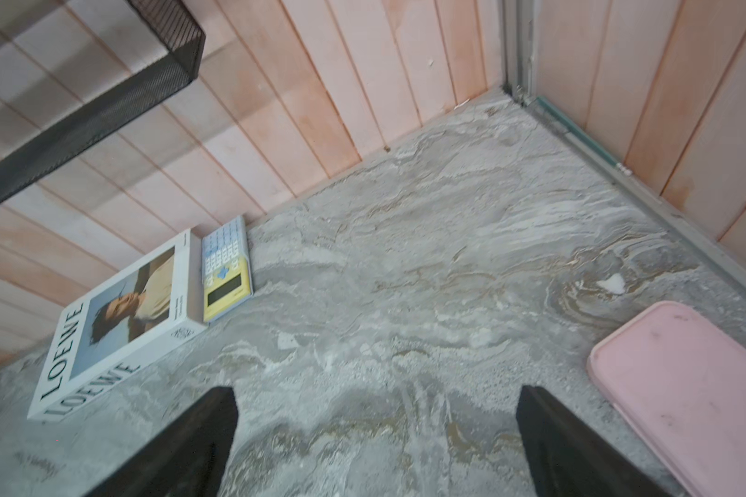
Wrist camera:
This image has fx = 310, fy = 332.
**Of the left or right border of the picture, which does the yellow calculator sit nearer to?
[A] left
[B] right**
[A] left

**From the camera's perspective, should a hand pushing the yellow calculator sideways toward the gripper start on its left or right side?
[A] right
[B] left**
[B] left

